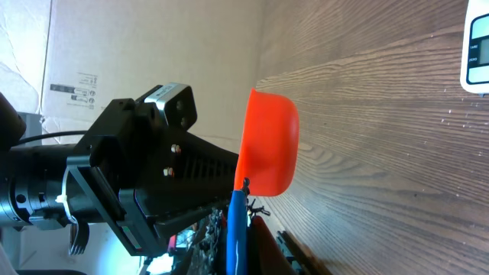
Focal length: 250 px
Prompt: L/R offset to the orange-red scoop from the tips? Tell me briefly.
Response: Just about 0.5 inches right.

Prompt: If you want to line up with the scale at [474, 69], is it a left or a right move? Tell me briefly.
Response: Going by the photo, right.

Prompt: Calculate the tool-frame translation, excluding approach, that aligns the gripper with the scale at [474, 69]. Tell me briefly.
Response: Shift 7.8 inches right and 1.4 inches up.

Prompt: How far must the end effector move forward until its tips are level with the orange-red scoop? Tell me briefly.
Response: Around 1.8 inches forward.

